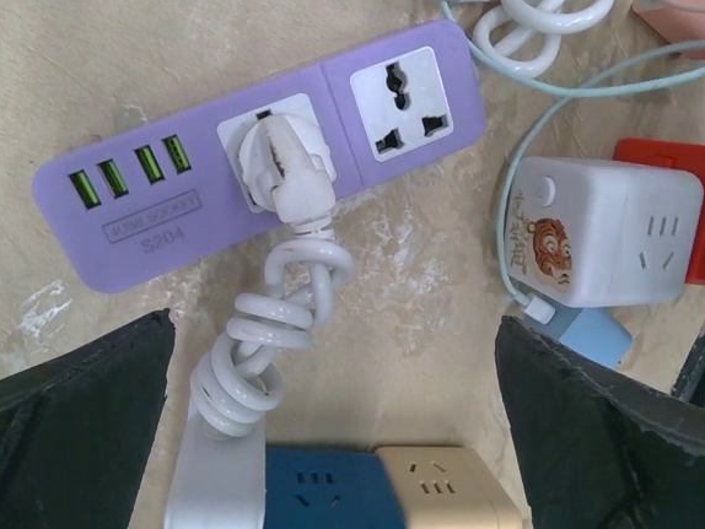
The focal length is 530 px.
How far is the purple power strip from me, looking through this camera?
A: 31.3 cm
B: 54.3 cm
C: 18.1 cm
C
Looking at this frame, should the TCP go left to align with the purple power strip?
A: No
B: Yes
B
